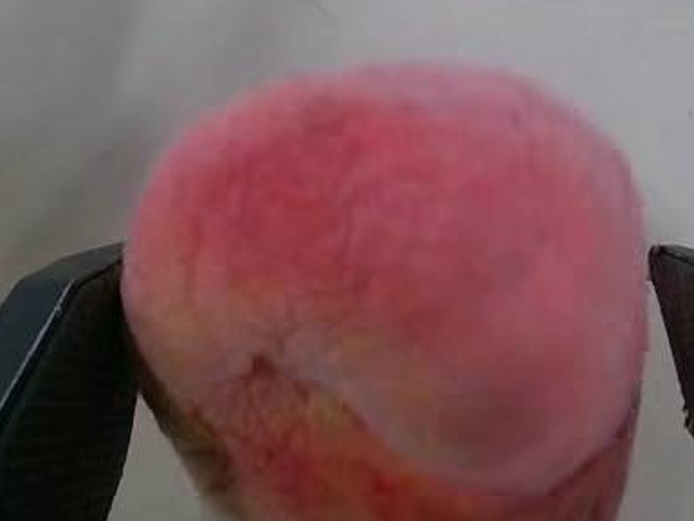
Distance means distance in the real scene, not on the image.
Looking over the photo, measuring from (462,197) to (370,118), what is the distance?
0.012 m

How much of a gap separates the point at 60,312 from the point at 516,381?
0.045m

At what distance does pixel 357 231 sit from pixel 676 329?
0.175ft

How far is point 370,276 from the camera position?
0.064 meters

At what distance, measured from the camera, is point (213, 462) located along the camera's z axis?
75 mm

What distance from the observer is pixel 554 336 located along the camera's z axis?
0.066 meters

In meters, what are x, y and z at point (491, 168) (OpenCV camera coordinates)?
(0.014, -0.009, 0.068)

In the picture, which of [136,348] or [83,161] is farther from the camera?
[83,161]

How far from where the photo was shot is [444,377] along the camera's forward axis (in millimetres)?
65

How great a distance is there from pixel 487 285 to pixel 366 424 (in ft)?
0.057

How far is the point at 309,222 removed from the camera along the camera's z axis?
6.5 centimetres

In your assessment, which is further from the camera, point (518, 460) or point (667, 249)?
point (667, 249)

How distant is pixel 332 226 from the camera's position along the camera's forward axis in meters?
0.065

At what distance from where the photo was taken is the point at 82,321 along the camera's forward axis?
0.075m

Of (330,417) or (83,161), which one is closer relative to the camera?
(330,417)

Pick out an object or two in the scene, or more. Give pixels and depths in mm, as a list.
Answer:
- peach (386,347): 65 mm

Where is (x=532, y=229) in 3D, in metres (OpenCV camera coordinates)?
(0.017, -0.003, 0.067)

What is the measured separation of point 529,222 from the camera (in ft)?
0.220
